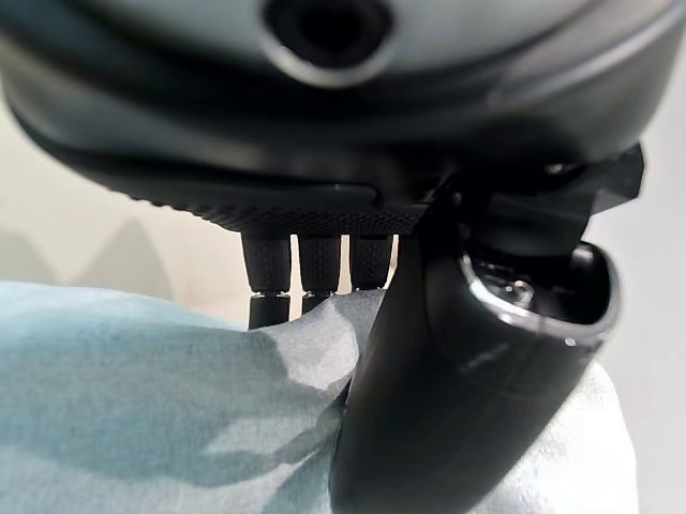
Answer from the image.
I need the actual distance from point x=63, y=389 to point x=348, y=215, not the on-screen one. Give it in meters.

0.11 m.

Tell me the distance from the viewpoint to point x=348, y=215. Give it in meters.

0.09 m.

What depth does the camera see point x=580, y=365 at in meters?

0.07 m.

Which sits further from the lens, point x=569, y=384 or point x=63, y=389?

Point x=63, y=389.

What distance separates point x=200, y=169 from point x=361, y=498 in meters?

0.10 m.

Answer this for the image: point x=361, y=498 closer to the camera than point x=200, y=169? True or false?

False.

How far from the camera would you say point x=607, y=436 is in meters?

0.14 m.

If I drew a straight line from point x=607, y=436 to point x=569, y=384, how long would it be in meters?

0.10 m.

